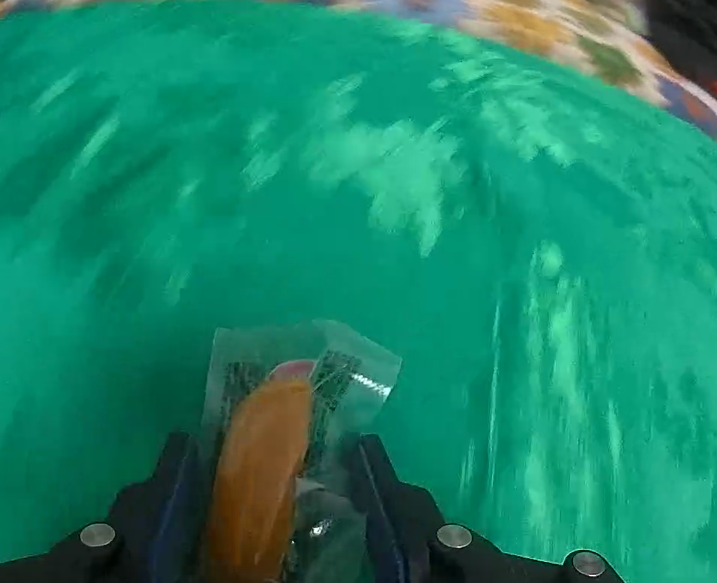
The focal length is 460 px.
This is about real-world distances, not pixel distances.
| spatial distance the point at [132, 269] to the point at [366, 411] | 9.3 centimeters |
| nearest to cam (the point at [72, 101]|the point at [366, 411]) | the point at [366, 411] |
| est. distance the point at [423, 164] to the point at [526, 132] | 7.9 centimeters |
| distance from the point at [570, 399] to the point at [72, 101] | 27.1 centimeters |
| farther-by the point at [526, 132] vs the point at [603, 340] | 7.3 centimeters |
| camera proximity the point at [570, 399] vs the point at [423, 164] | the point at [570, 399] |
